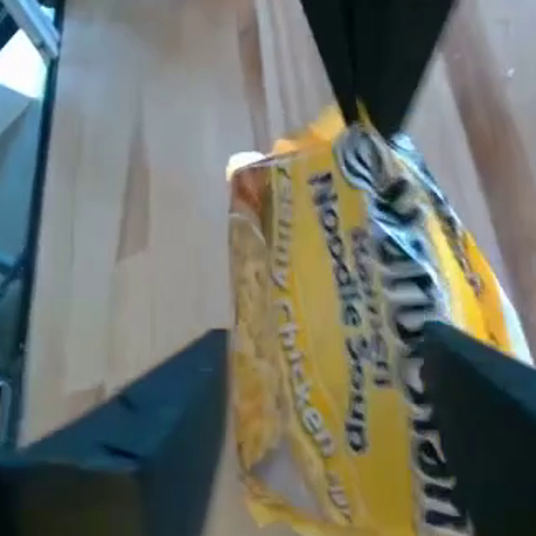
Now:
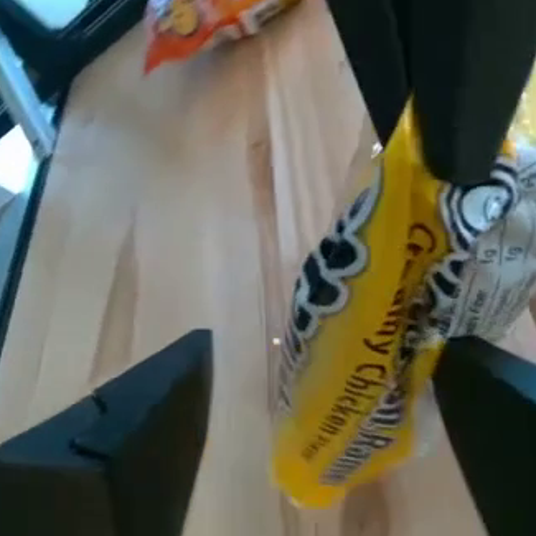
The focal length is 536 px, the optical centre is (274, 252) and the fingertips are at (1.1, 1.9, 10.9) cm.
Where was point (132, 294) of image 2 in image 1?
[145, 187]
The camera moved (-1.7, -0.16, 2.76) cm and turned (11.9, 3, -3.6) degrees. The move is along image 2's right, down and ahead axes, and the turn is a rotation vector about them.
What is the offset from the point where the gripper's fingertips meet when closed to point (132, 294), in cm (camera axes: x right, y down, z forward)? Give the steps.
Same point in image 1: (145, 187)
Lens distortion: small, but the shift is too small to rely on once the turn is undone
Estimated depth ≈ 29.4 cm
Right of the camera = (x - centre x) * depth / focal length = (132 - 274) * 29.4 / 536 = -7.8 cm
Down from the camera = (y - centre y) * depth / focal length = (294 - 252) * 29.4 / 536 = 2.3 cm
Offset = (right, down, depth) - fingertips = (-7.8, 2.3, 29.4) - (1.1, 1.9, 10.9) = (-8.9, 0.4, 18.5) cm
Between the fingers? no
